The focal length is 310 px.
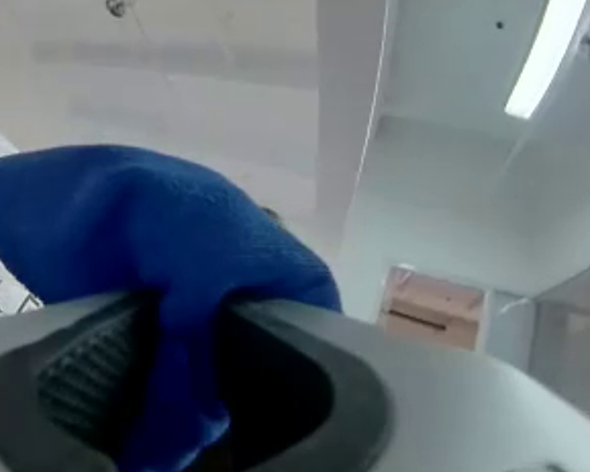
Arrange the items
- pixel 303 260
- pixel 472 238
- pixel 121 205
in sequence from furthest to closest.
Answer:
pixel 472 238 → pixel 303 260 → pixel 121 205

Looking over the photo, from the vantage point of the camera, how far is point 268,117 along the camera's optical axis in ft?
9.279

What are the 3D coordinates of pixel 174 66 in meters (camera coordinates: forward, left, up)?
(2.460, 1.087, 1.586)

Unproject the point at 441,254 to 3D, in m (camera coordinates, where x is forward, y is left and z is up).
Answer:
(2.983, -1.345, -0.208)

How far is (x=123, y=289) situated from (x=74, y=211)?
31 millimetres

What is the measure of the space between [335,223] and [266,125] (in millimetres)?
1317

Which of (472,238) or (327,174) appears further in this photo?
(472,238)

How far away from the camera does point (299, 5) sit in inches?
74.09

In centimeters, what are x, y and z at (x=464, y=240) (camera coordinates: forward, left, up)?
(299.7, -158.4, -9.9)

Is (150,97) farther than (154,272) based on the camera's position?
Yes

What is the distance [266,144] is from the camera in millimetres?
3158

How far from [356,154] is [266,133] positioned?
5.884 feet

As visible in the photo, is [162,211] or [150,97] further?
[150,97]

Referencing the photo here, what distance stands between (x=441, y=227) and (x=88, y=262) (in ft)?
10.854

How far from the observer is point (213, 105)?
280.0 centimetres

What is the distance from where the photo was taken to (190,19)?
6.681 ft

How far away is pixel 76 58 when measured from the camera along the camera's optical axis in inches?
95.14

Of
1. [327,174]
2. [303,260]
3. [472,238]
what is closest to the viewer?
[303,260]

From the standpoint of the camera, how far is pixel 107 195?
8.8 centimetres

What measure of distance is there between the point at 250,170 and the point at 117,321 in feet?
11.881

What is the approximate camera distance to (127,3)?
1.883 meters

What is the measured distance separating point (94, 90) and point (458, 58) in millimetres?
3813

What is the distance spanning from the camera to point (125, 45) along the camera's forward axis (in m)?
2.258
